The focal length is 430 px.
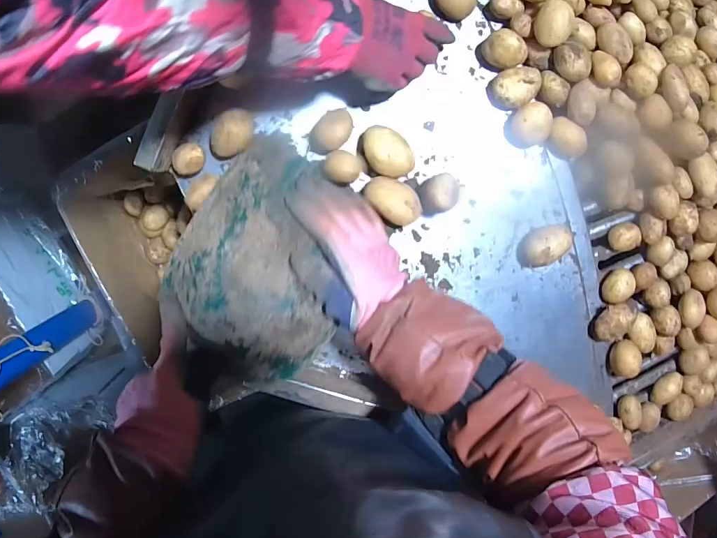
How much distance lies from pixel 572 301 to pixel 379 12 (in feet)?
1.339

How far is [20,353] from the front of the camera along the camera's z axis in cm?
52.6

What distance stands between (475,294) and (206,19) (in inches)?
16.18

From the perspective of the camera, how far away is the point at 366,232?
408 millimetres

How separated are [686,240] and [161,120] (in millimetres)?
667

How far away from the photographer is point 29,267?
0.730m

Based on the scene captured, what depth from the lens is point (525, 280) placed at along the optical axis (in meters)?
0.508

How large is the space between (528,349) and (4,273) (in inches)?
36.97

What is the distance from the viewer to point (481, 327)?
0.368 metres

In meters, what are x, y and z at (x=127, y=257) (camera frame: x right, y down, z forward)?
(-0.398, -0.030, 0.669)

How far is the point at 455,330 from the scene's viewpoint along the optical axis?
36.5cm

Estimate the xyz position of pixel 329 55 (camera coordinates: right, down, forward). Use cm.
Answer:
(-1.8, -17.8, 32.5)

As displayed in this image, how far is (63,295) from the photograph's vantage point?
0.818m

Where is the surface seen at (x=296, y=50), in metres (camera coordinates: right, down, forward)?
(-0.042, -0.170, 0.300)

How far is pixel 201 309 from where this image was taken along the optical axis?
351 mm

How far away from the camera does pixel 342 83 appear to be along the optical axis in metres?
0.446
